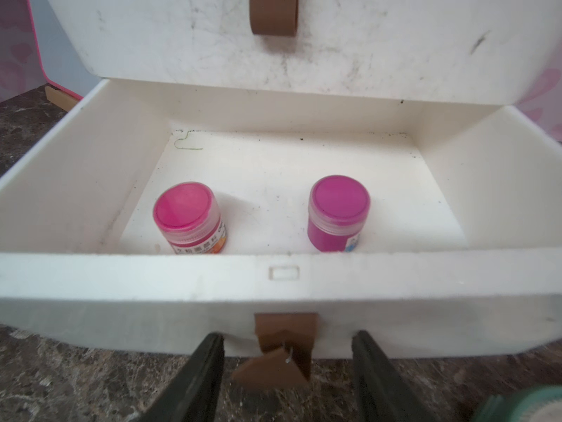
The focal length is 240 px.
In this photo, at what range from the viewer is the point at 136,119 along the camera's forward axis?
168 millimetres

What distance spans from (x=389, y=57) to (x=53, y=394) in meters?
0.304

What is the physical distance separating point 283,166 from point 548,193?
0.486 feet

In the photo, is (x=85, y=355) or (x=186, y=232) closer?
(x=186, y=232)

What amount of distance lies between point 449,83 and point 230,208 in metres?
0.145

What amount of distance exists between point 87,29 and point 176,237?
110mm

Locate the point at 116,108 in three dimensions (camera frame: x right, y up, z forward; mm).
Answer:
(-105, 61, 152)

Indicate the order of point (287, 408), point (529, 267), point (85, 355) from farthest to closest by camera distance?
point (85, 355) → point (287, 408) → point (529, 267)

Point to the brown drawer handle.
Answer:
(279, 369)

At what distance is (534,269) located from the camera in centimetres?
7.3

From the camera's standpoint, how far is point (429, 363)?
0.596 feet

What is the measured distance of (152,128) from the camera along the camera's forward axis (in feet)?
0.606

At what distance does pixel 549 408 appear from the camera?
13.7cm

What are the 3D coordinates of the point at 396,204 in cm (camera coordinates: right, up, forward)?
(8.3, 0.4, 16.8)

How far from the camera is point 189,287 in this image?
0.238 ft

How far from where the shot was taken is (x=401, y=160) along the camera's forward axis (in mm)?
192

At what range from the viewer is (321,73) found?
12.5 centimetres
